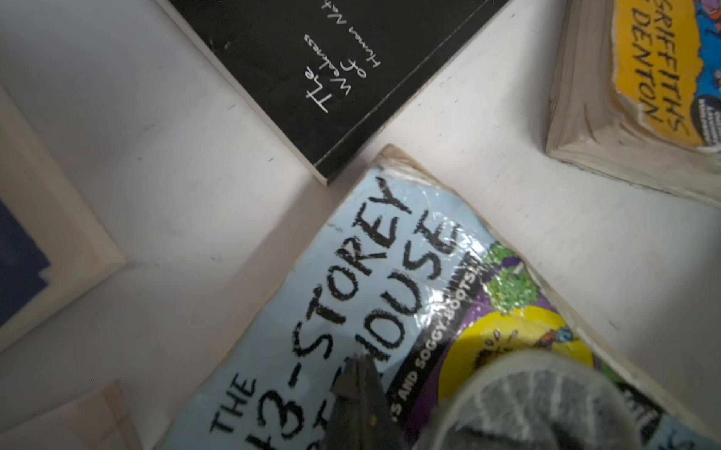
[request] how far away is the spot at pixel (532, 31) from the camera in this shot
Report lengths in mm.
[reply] I'd estimate 119 mm.
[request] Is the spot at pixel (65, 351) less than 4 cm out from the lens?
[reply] nope
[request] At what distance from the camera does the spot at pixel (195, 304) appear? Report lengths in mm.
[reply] Looks like 94 mm.
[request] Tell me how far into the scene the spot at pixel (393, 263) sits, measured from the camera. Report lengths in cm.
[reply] Close to 8.7 cm.
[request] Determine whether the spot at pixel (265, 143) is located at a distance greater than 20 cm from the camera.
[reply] nope
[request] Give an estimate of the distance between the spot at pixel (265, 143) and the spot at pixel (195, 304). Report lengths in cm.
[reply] Approximately 6.2 cm.
